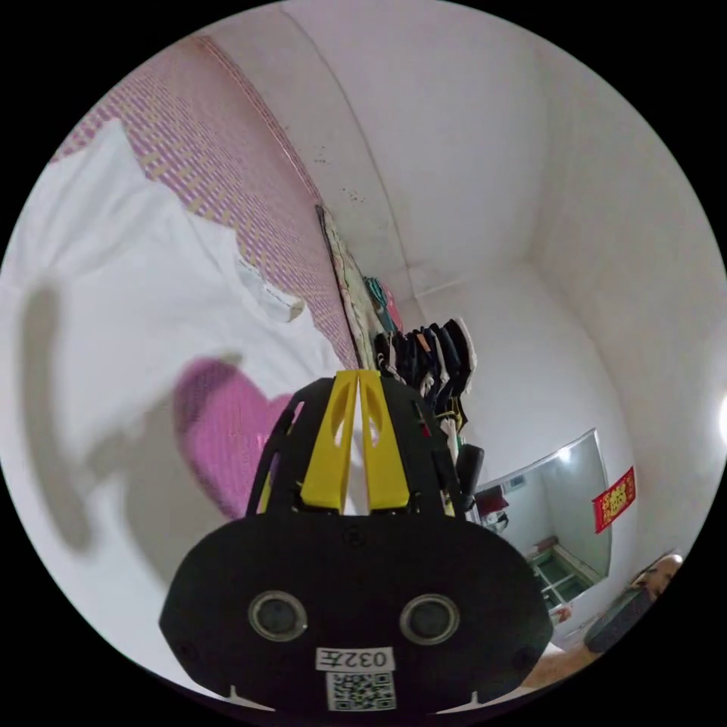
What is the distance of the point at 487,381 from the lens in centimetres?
174.1

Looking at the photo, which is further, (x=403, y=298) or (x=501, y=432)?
(x=403, y=298)

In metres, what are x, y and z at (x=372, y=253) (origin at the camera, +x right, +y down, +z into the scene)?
(0.060, -0.995, 1.657)

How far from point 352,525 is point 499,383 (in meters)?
2.038

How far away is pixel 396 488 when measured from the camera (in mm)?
64

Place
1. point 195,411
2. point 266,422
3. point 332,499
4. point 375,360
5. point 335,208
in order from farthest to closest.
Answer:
1. point 335,208
2. point 375,360
3. point 266,422
4. point 195,411
5. point 332,499

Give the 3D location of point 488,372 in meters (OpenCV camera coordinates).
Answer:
(1.105, 0.019, 1.754)

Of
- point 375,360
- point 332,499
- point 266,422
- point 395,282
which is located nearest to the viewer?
point 332,499

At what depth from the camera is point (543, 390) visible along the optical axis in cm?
152.9

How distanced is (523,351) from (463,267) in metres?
1.021

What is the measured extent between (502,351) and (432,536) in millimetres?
2128

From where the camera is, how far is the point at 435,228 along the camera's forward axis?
149.6 centimetres

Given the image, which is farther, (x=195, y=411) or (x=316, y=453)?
(x=195, y=411)

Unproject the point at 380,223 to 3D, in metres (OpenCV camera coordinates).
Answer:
(0.112, -1.130, 1.409)

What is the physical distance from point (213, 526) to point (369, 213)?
1771mm

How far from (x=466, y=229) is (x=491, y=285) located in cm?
70.8

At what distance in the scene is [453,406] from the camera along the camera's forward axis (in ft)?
3.965

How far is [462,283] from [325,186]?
1.663 metres

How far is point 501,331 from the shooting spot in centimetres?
179.8

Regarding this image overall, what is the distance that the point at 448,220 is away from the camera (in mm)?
1440

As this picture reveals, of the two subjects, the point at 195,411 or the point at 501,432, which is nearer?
the point at 195,411

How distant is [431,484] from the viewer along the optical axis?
0.065m

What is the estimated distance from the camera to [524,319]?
1.738 m
